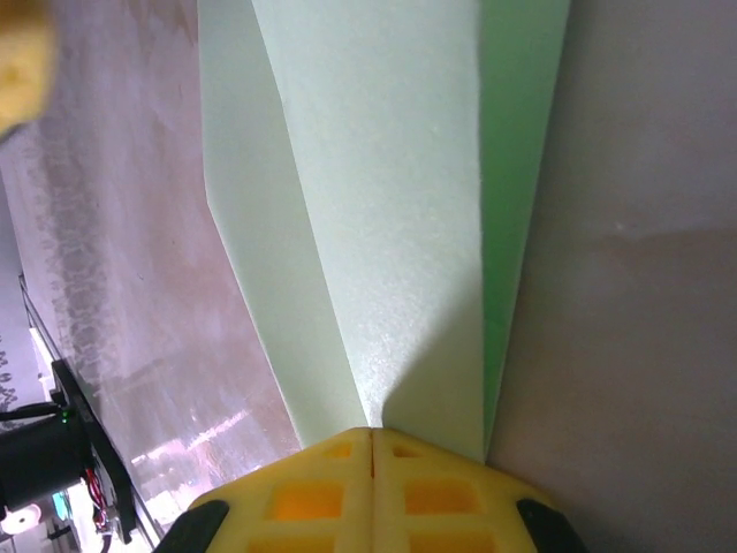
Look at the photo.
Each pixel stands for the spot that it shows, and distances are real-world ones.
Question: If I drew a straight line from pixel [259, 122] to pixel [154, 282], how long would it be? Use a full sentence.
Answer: The segment joining pixel [259, 122] and pixel [154, 282] has a length of 11.0 cm.

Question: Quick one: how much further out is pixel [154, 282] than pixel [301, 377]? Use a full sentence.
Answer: Pixel [154, 282] sits deeper in the scene than pixel [301, 377], by 7.4 cm.

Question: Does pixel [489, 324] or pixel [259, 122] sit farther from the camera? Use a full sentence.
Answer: Comparing pixel [489, 324] with pixel [259, 122], the object at greater depth is pixel [259, 122].

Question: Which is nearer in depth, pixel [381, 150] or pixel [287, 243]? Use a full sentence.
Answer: Measured from the camera, the closer of pixel [381, 150] and pixel [287, 243] is pixel [381, 150].

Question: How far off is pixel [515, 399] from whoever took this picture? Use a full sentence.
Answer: The z-distance from the camera to pixel [515, 399] is 6.8 cm.

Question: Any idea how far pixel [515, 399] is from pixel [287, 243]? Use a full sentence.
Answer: The distance of pixel [515, 399] from pixel [287, 243] is about 5.9 cm.

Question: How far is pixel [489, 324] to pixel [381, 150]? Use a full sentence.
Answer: The real-world distance between pixel [489, 324] and pixel [381, 150] is approximately 3.2 cm.

